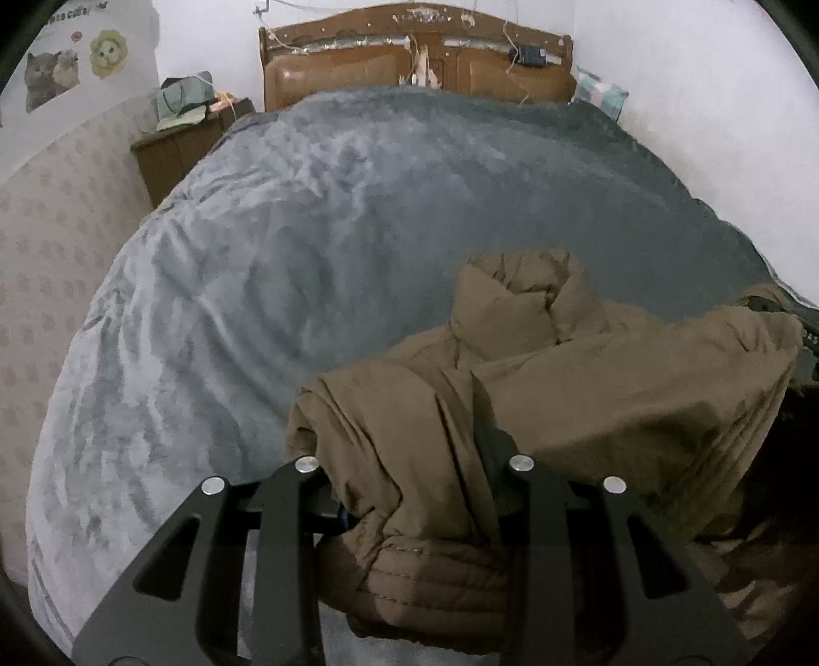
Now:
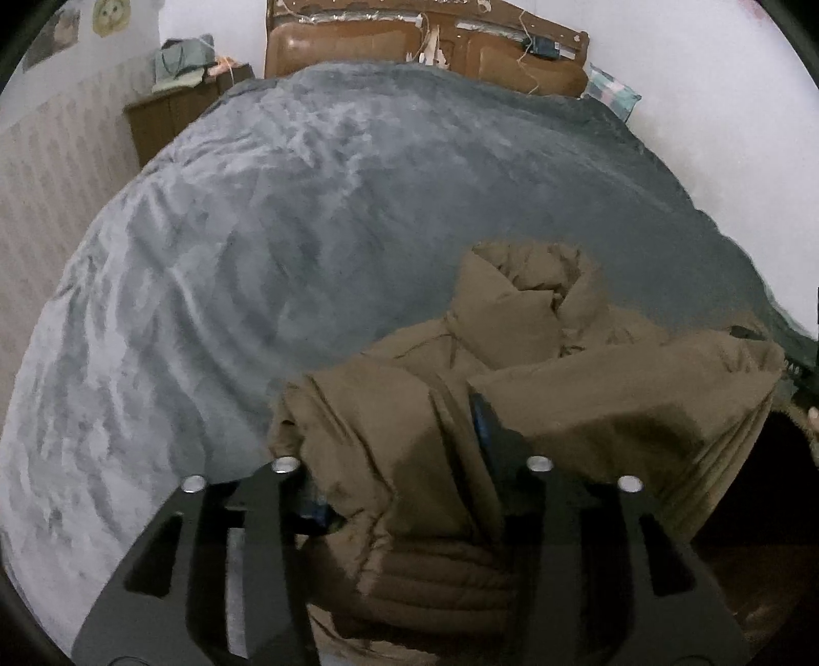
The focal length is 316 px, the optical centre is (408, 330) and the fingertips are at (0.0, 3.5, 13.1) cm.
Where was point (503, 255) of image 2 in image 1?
[497, 264]
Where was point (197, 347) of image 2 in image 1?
[231, 364]
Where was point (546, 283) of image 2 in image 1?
[538, 285]
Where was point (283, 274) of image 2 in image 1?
[303, 297]
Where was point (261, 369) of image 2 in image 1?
[290, 380]
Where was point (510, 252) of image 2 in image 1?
[504, 260]
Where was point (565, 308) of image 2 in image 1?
[557, 306]
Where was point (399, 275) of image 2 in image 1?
[406, 291]
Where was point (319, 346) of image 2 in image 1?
[339, 357]
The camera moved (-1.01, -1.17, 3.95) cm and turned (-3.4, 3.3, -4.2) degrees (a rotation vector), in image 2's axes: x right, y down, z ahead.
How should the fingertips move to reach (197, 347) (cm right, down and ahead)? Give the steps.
Match in image 1: (231, 364)
Lens distortion: large, but it has little effect on this depth
Without the rotation = (231, 364) rotated by (3.4, -3.3, 4.2) degrees = (206, 332)
Shift in y = 332 − 347 = -15 px
Pixels from centre = 332 − 330 = 2 px
Depth = (focal length × move down − pixels from centre × move ahead) / shift = (316 × (-1.17) − 2 × 3.95) / (-15) = (-369.72 − 7.9) / (-15) = -377.62 / (-15) = 25.2 cm
Right of the camera ≈ -20.0 cm
Down from the camera ≈ 1.6 cm
Offset = (right, down, depth) − fingertips = (-20.0, 1.6, 25.2) − (0.0, 3.5, 13.1) = (-20.0, -1.9, 12.1) cm
Between the fingers? no
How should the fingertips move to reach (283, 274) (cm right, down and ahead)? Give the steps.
Match in image 1: (303, 297)
Lens distortion: small
Without the rotation = (303, 297) rotated by (3.4, -3.3, 4.2) degrees = (285, 268)
Shift in y = 268 − 274 = -6 px, too small to triangulate
Depth by eye ≈ 31.7 cm
Right of the camera ≈ -13.4 cm
Down from the camera ≈ -6.0 cm
Offset = (right, down, depth) − fingertips = (-13.4, -6.0, 31.7) − (0.0, 3.5, 13.1) = (-13.4, -9.5, 18.6) cm
Between the fingers? no
